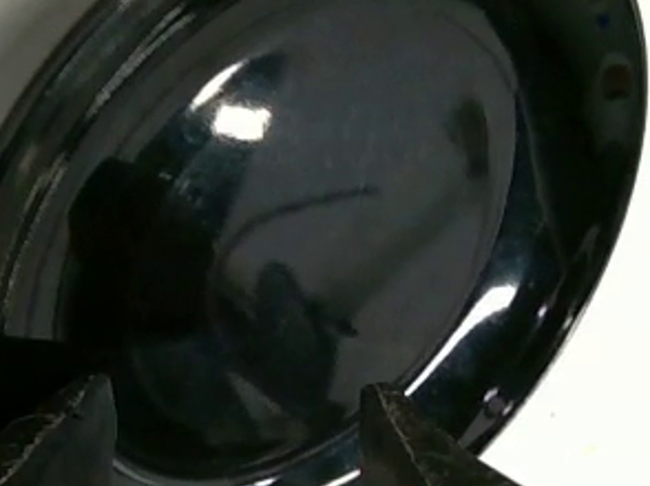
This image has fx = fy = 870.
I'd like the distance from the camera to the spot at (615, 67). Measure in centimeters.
17.7 cm or so.
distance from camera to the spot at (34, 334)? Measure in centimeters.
The depth is 13.0 cm.
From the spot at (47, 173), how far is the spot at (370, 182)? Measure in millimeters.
Estimated: 67 mm.
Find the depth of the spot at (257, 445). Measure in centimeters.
Somewhere near 17.9 cm.
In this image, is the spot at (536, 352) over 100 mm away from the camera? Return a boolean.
True
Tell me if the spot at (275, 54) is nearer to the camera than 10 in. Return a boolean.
True
